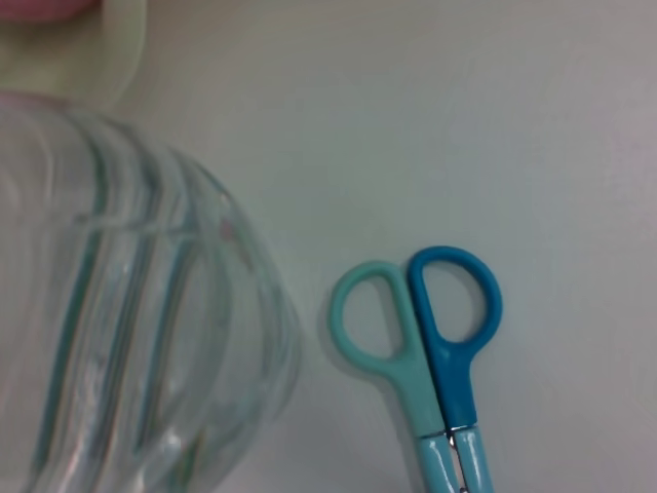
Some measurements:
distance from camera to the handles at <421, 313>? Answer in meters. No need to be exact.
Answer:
0.19 meters
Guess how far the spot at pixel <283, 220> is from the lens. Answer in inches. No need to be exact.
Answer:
8 inches
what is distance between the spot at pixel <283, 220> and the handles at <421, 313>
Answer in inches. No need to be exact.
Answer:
2 inches
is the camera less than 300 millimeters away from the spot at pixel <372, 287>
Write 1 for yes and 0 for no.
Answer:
1
